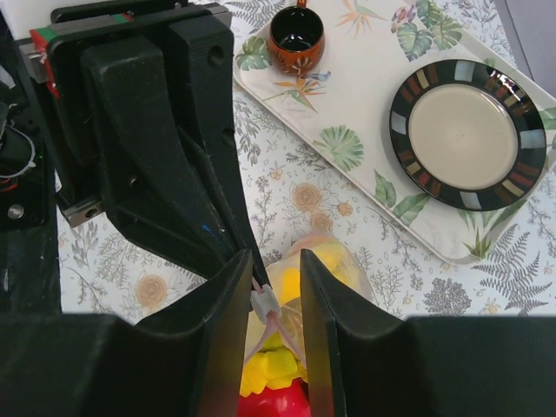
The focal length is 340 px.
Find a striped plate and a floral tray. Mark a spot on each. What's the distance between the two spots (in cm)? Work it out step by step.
Striped plate: pixel (469, 135), depth ~ 48.0 cm
Floral tray: pixel (365, 113), depth ~ 49.1 cm
Gap in the image plane ~ 14.9 cm
Depth gap = 49.1 - 48.0 = 1.1 cm
Straight-line distance = sqrt(gap in the image plane**2 + depth gap**2) = sqrt(14.9**2 + 1.1**2) = 14.9 cm
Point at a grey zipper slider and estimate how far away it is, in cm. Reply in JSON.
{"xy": [265, 301], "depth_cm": 15.6}
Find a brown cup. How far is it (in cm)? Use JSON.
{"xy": [295, 35], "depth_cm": 48.2}
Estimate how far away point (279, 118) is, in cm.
48.0
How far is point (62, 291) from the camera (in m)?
0.433
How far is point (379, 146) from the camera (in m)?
0.481
